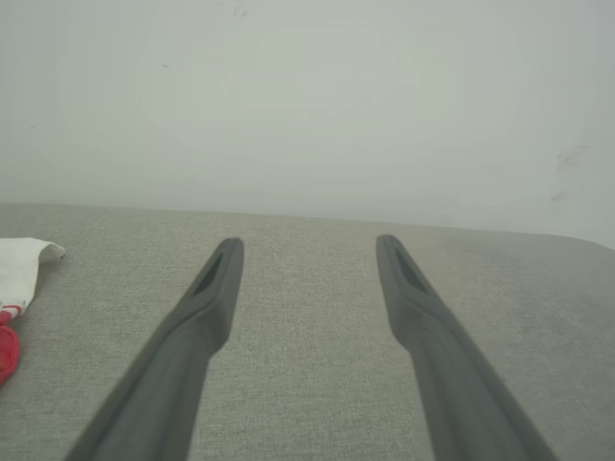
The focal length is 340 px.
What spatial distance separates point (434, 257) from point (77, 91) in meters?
0.591

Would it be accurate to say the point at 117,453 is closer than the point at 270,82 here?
Yes

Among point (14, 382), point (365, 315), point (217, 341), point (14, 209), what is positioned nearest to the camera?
point (217, 341)

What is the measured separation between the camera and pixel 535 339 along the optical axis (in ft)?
1.032

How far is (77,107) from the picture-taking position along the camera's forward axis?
540mm

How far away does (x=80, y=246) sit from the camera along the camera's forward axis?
0.353m

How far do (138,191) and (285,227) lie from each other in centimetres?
32.9

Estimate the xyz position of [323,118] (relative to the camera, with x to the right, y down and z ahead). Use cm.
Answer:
(3.0, -20.1, 59.7)

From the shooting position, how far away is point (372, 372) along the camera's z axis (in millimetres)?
259

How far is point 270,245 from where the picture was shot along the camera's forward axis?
401 mm

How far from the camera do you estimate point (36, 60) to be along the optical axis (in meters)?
0.501

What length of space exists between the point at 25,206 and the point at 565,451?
0.605m

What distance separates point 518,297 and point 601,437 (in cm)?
16.0

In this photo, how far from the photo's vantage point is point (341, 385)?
246 mm

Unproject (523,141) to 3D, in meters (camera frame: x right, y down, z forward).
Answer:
(0.456, -0.189, 0.675)

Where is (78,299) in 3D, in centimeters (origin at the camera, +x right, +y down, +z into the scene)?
(-18.9, 5.7, 28.5)

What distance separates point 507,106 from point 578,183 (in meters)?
0.303

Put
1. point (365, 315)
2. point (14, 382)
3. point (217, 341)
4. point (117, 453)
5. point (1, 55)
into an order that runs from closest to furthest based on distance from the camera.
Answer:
point (117, 453)
point (217, 341)
point (14, 382)
point (365, 315)
point (1, 55)

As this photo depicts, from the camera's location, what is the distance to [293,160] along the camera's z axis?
62.8 cm

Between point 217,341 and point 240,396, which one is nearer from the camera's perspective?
point 217,341

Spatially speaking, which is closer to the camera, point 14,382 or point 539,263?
point 14,382

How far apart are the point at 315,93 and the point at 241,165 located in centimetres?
18.5

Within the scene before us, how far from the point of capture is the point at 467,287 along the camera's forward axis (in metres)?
0.373
